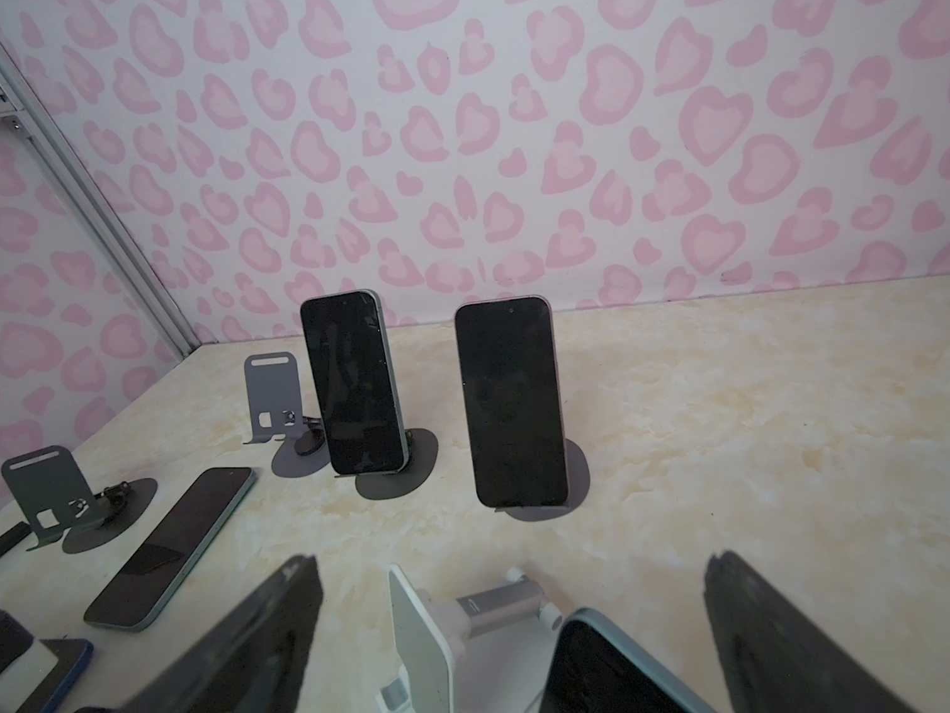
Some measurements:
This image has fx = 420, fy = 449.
Measured from the gripper's fingertips, which is closer: the pale-blue phone near 615,671 or the dark phone near 513,402?
pale-blue phone
Should the gripper go up or down in the frame to approach the empty white stand near 422,638?
down
From the teal-edged phone near 356,383, which vertical direction in the image leads to the pale-blue phone near 615,671? Say up or down.
down
is the teal-edged phone near 356,383 on the right or left of the robot hand in this shot?
left
What horizontal direction, left or right, takes the empty white stand near 422,638 to the pale-blue phone near 615,671 in this picture?
right
would the empty white stand near 422,638 travel farther from the camera or closer to it on its way to the dark phone near 513,402?
farther
The pale-blue phone near 615,671 is the goal; which way does the teal-edged phone near 356,383 move relative to the camera: farther or closer?
closer
